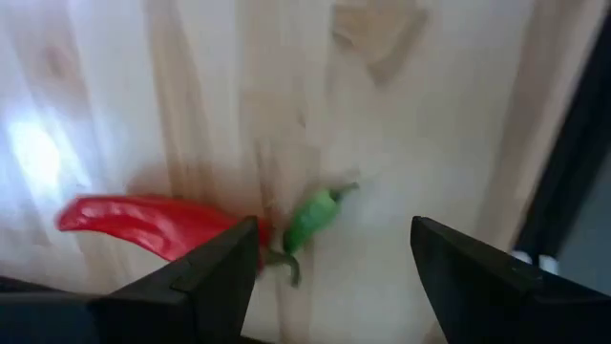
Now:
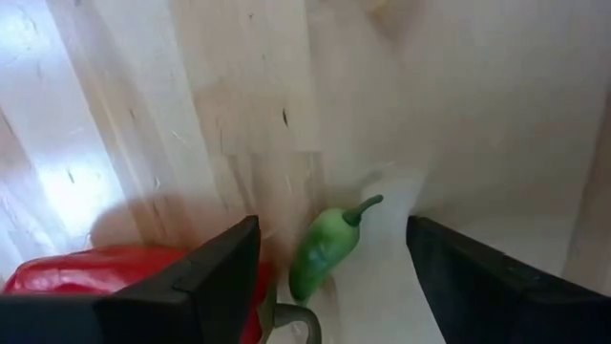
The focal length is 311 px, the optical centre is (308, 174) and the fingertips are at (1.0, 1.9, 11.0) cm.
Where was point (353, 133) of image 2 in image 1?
[345, 138]
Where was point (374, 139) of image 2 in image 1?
[358, 145]
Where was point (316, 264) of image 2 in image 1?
[304, 226]
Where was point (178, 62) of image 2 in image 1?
[233, 73]
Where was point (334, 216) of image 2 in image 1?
[323, 193]
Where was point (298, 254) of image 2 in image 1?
[292, 218]
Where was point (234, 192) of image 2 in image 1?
[252, 166]
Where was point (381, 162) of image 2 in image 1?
[360, 161]
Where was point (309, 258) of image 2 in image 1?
[300, 221]
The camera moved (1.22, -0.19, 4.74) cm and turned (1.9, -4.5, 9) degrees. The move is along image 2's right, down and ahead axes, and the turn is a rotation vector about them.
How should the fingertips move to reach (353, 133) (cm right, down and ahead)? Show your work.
In image 1: (345, 138)
Lens distortion: small, but the shift is too small to rely on once the turn is undone
Depth by eye ≈ 9.9 cm
Right of the camera = (x − centre x) × depth ÷ focal length = (353 − 308) × 9.9 ÷ 311 = 1.4 cm
Down from the camera = (y − centre y) × depth ÷ focal length = (133 − 174) × 9.9 ÷ 311 = -1.3 cm
Offset = (right, down, depth) − fingertips = (1.4, -1.3, 9.9) − (1.0, 1.9, 11.0) = (0.4, -3.2, -1.1) cm
If I closed now, would that point be between the fingertips? no
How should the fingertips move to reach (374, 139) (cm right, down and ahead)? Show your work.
In image 1: (358, 145)
Lens distortion: small
Without the rotation = (358, 145) rotated by (-1.9, 4.5, -9) degrees = (379, 145)
Parallax in y = 145 − 139 = 6 px, too small to triangulate
Depth by eye ≈ 9.8 cm
Right of the camera = (x − centre x) × depth ÷ focal length = (374 − 308) × 9.8 ÷ 311 = 2.1 cm
Down from the camera = (y − centre y) × depth ÷ focal length = (139 − 174) × 9.8 ÷ 311 = -1.1 cm
Offset = (right, down, depth) − fingertips = (2.1, -1.1, 9.8) − (1.0, 1.9, 11.0) = (1.1, -3.0, -1.2) cm
If I closed now, would that point be between the fingertips? no
